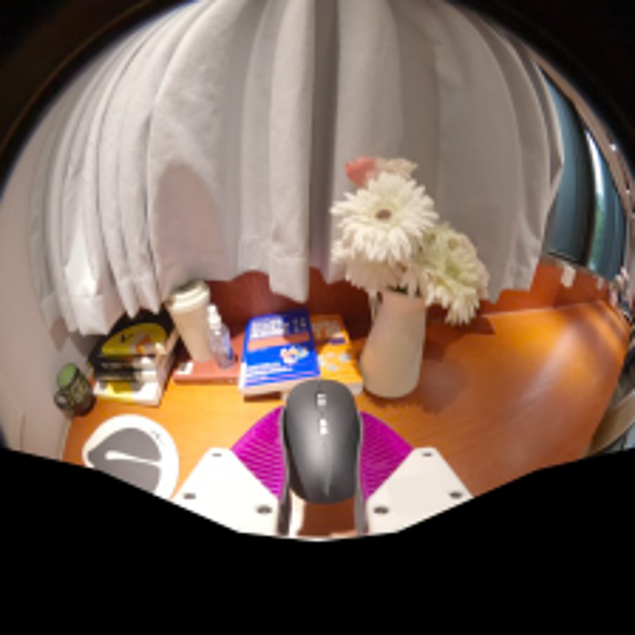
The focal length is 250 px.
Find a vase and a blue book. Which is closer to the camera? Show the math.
Vase: at (392, 352), depth: about 40.3 cm
Blue book: at (279, 350), depth: about 47.5 cm
Comparison: 40.3 < 47.5
Closer to the camera: vase
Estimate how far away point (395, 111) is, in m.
0.275
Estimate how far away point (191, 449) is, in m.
0.337
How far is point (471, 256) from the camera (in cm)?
27.3
